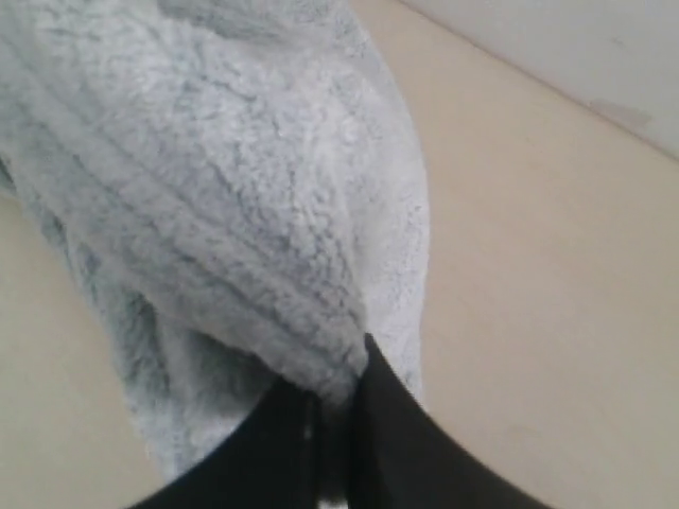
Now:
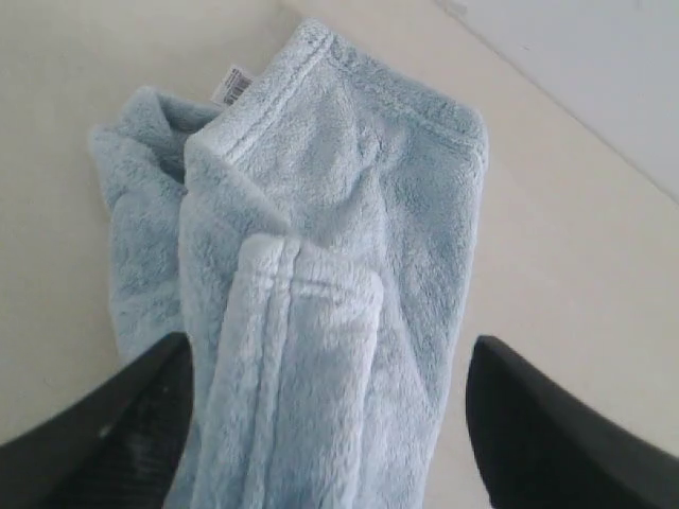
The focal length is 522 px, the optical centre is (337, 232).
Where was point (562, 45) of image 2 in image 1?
out of view
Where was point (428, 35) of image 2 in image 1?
[559, 170]
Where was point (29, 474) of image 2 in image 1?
on the gripper
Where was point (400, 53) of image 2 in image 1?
[502, 215]
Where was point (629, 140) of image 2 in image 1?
out of view
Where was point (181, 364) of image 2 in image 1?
on the gripper
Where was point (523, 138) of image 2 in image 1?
out of view
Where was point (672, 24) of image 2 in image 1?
out of view
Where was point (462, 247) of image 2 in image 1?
out of view
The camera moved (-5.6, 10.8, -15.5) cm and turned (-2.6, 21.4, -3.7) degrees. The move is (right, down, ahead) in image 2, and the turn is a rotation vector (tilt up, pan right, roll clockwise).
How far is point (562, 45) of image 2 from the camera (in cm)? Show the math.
In image 1: out of view, so can't triangulate
Estimated depth ≈ 35.8 cm
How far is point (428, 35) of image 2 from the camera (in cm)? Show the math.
In image 1: (559, 170)
Lens distortion: small
With the camera's turn undone = (559, 170) rotated by (2.6, -21.4, 3.7) degrees = (357, 159)
Shift in y = 159 - 35 = 124 px
Pixels from centre = 159 - 232 = -73 px
Depth = (focal length · move down - pixels from centre · move ahead) / shift = (522 · 10.8 - (-73) · (-15.5)) / 124 = (5637.6 - 1131.5) / 124 = 4506.1 / 124 = 36.3 cm
